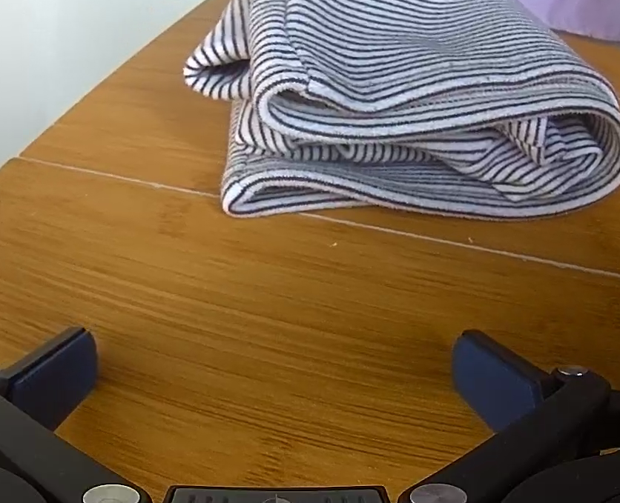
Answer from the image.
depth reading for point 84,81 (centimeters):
63.5
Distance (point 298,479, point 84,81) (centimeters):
63.3
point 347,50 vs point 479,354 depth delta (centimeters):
5.9
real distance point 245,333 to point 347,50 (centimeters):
10.6
